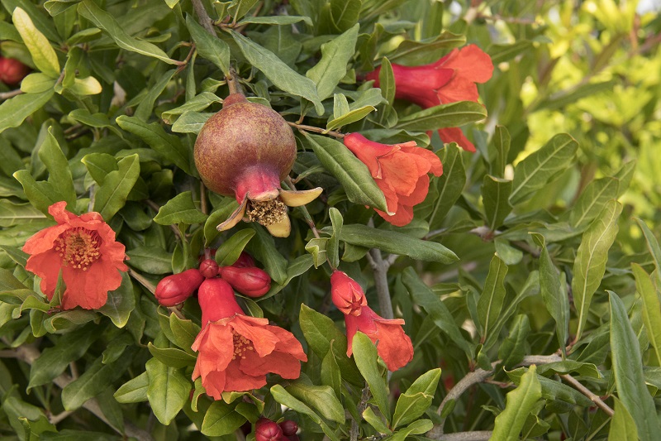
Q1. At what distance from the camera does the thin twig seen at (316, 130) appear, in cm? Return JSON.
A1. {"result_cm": 45.2}

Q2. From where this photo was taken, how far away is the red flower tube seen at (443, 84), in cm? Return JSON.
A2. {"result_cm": 50.7}

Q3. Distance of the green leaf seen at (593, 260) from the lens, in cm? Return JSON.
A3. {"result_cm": 46.9}

